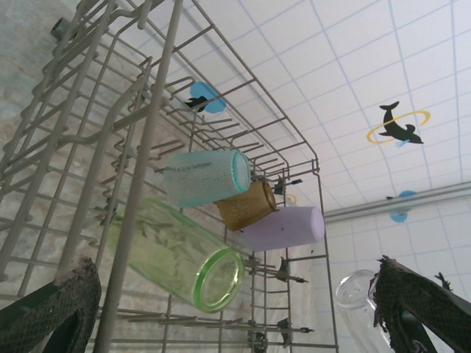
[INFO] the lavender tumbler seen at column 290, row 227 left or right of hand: right
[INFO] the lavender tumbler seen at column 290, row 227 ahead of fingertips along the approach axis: 32.5 cm
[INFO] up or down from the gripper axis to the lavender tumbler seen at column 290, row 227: down
